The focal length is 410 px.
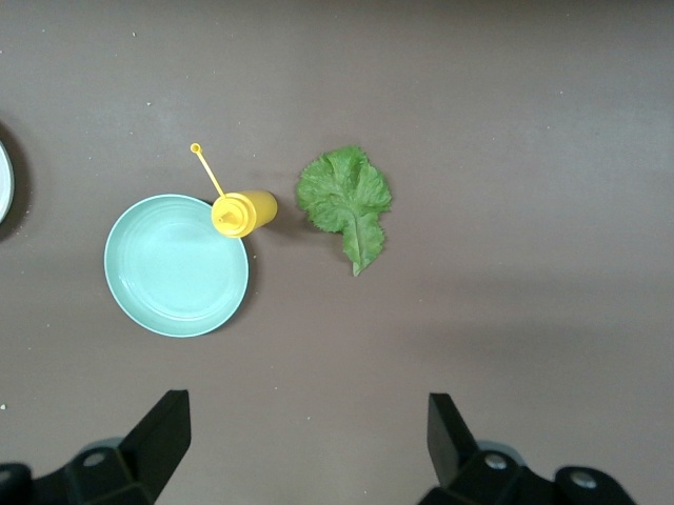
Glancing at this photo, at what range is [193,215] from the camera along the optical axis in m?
0.553

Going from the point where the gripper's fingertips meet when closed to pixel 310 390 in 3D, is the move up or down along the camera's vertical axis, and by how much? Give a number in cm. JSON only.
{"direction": "down", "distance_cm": 14.3}

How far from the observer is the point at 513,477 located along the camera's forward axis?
9.9cm

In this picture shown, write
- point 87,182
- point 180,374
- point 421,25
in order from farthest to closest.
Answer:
point 180,374 > point 87,182 > point 421,25

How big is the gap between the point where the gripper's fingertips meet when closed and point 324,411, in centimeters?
47.8

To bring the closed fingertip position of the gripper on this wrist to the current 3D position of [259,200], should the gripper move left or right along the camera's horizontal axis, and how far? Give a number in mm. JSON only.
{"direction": "left", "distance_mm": 81}

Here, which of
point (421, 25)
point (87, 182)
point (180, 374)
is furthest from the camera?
point (180, 374)

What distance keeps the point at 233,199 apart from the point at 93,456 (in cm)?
32.2

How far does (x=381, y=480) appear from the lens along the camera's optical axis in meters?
0.624

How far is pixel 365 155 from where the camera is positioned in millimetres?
542

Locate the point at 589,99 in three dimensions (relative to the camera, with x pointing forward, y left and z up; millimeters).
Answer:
(525, -325, 202)

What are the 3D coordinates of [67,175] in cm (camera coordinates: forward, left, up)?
(56.0, 37.7, 11.0)

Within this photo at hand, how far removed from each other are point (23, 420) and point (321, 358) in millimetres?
475

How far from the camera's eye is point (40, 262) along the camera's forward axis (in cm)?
58.2

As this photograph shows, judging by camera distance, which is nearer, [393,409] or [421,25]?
[421,25]

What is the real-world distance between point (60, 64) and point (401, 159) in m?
0.471

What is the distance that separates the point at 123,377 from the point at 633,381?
0.752 metres

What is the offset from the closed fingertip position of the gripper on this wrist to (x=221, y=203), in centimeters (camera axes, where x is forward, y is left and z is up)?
(24.5, 10.8, 11.1)

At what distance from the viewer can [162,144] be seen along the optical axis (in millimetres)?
550

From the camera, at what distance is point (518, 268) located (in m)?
0.565

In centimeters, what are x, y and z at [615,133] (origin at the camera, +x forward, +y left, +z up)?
(53.1, -36.3, 16.0)

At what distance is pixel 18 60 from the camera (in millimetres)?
537

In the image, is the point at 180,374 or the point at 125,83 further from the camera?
the point at 180,374

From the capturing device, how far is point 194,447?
0.624 meters

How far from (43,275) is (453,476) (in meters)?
0.660

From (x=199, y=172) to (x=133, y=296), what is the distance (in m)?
0.200

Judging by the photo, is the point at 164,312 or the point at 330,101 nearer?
the point at 330,101
